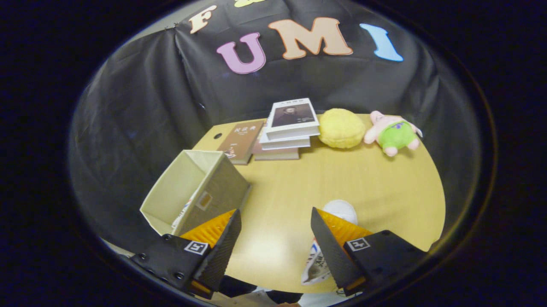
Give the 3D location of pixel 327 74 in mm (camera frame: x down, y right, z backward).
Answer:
(-459, 238, -518)

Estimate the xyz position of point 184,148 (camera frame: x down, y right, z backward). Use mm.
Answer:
(-89, -654, -836)

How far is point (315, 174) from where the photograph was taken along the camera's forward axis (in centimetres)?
37.3

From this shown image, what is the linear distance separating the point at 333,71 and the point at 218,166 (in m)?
0.659

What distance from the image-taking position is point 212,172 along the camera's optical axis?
10.27 inches

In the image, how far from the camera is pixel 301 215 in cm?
29.4

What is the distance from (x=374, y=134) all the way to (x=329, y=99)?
0.370 meters

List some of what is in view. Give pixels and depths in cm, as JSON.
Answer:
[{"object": "beige storage box", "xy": [222, 187], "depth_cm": 28.8}, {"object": "wooden table", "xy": [376, 187], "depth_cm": 28.1}, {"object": "white shoe", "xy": [340, 209], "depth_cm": 25.1}, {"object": "yellow plush", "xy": [341, 128], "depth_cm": 37.0}, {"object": "brown book", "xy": [242, 140], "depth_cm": 54.6}]

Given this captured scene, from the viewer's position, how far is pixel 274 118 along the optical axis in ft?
1.535

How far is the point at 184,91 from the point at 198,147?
51.6 centimetres

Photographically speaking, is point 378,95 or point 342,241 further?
point 378,95

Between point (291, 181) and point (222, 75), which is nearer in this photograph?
point (291, 181)

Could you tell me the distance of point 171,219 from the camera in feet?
1.015

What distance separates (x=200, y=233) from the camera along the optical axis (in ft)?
0.279

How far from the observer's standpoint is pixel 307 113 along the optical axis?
17.20 inches

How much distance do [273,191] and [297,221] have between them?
118 millimetres

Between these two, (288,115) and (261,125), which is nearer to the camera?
(288,115)

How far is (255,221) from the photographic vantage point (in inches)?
12.35
